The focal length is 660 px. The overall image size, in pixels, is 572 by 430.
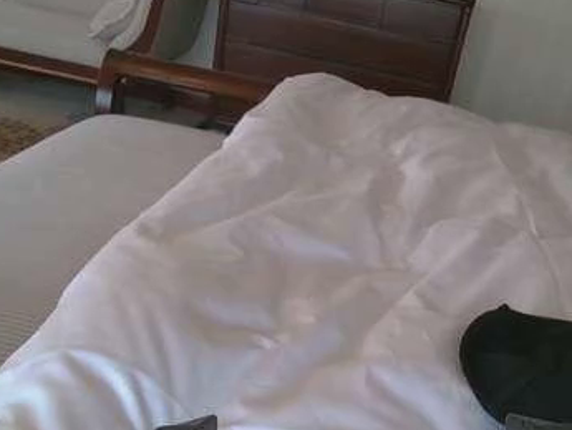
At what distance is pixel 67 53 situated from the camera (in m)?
3.038

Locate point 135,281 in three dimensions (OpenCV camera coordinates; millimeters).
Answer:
(-117, 53, 514)

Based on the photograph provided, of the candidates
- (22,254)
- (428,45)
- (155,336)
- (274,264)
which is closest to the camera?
(155,336)

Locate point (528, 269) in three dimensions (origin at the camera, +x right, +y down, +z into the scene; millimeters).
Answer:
(281, 64, 741)

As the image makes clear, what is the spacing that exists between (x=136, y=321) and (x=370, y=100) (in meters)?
1.185

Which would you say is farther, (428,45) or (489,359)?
(428,45)

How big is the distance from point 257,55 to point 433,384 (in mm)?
2823

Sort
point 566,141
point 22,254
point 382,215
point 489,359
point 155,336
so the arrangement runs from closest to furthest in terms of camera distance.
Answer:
point 155,336 < point 489,359 < point 382,215 < point 22,254 < point 566,141

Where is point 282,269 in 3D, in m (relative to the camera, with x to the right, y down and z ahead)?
(-0.003, 0.056, 0.655)

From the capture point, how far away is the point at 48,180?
123.9cm

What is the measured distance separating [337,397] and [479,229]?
0.440m

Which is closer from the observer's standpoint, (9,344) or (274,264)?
(274,264)

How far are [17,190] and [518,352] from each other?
93.4 centimetres

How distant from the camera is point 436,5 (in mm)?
2991

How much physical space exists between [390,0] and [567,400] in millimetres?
2784

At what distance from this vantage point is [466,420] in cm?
46.0

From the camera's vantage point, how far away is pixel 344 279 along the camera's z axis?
2.215ft

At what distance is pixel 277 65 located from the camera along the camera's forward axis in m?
3.178

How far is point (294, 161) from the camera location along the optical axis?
953 mm

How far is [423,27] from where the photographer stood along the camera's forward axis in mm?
3029

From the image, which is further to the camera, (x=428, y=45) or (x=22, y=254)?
(x=428, y=45)

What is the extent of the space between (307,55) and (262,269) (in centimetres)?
262.7

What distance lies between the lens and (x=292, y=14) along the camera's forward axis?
10.151 feet
